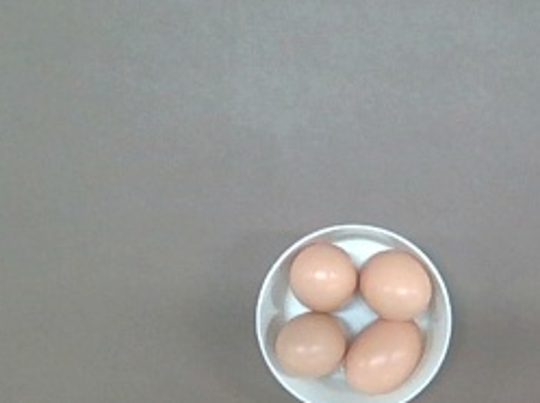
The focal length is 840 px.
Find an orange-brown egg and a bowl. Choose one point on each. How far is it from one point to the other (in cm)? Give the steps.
Orange-brown egg: at (322, 269), depth ≈ 50.3 cm
Bowl: at (365, 241), depth ≈ 53.9 cm
Offset across the image ≈ 3.1 cm
Depth offset = 53.9 − 50.3 = 3.6 cm
Total distance = √(offset across the image² + depth offset²) = √(3.1² + 3.6²) = 4.8 cm
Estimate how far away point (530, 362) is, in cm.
56.5
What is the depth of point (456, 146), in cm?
54.1
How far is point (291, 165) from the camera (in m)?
0.543
